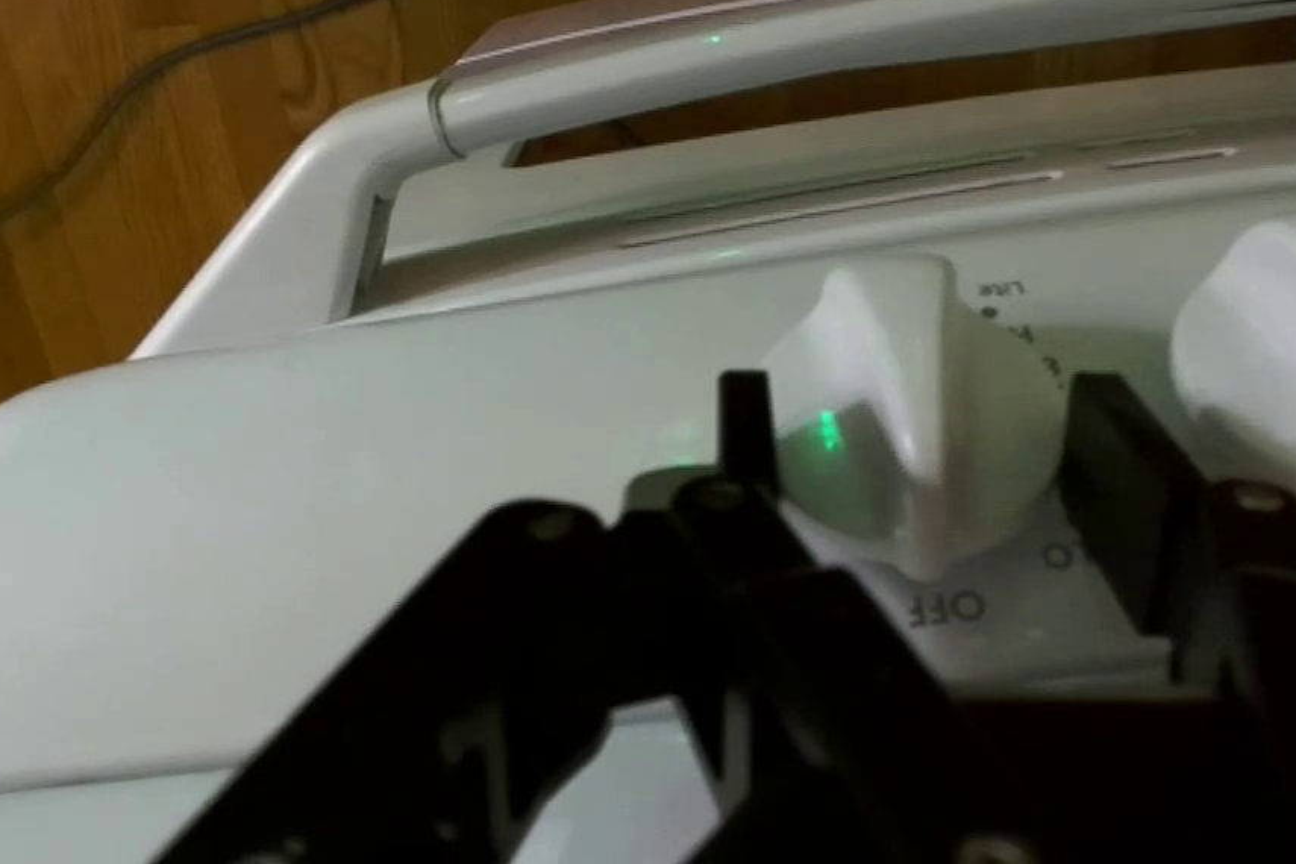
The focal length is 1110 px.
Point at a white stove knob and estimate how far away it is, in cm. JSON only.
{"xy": [916, 396], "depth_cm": 15.8}
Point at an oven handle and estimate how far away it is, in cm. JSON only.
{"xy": [269, 290], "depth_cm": 25.9}
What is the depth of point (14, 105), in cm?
102.6
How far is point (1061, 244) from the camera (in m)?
0.22
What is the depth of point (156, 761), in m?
0.16
